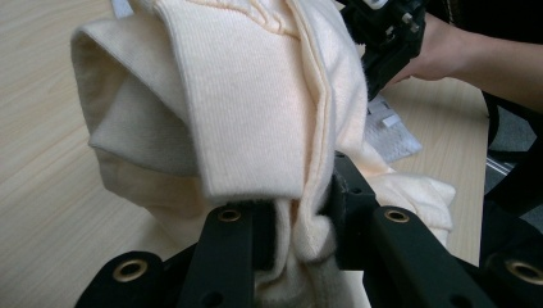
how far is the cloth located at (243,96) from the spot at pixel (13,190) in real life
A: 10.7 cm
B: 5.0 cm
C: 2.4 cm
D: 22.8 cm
D
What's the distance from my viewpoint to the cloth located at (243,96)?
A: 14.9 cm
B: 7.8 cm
B
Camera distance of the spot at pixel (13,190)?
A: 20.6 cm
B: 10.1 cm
A
